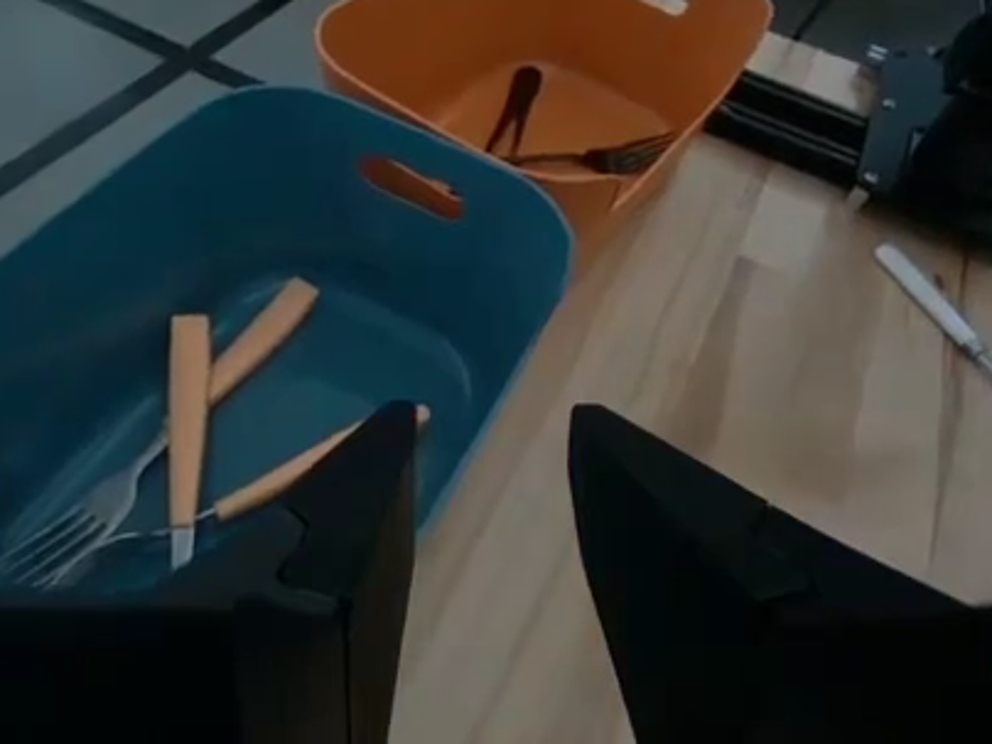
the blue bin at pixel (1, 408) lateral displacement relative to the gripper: Left by 17.9cm
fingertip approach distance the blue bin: 17.8cm
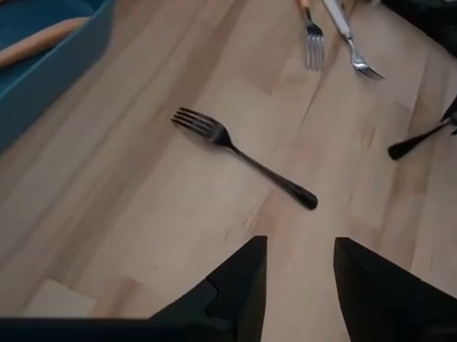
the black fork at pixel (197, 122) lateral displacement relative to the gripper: Left by 8.8cm
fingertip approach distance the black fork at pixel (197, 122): 25.6cm
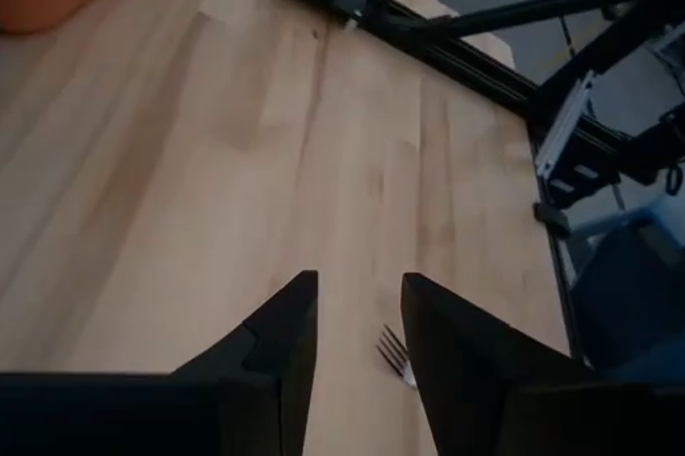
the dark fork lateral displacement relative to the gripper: Right by 4.2cm
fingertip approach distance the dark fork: 20.2cm
